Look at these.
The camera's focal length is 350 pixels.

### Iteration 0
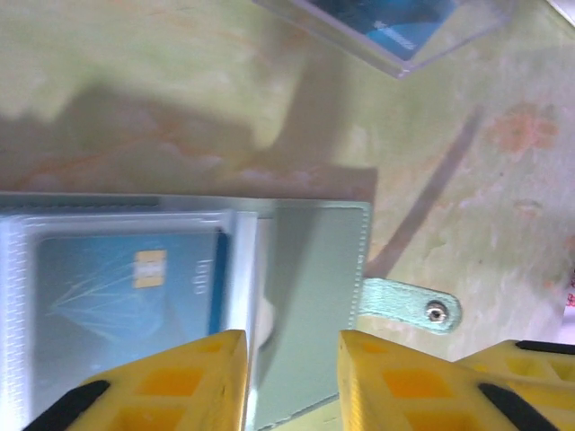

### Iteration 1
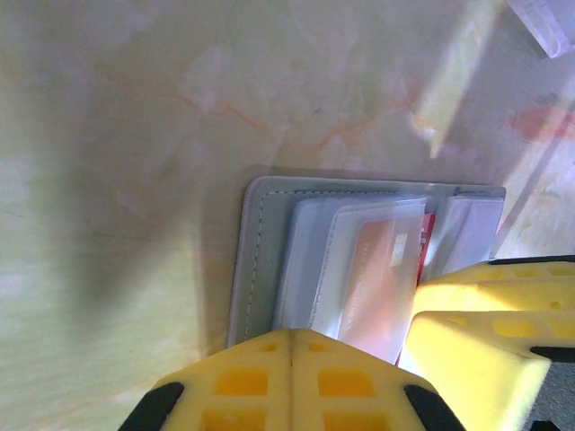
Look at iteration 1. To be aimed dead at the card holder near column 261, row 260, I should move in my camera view up.
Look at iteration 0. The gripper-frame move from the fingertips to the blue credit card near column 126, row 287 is 0.05 m to the left, 0.01 m up and 0.01 m forward.
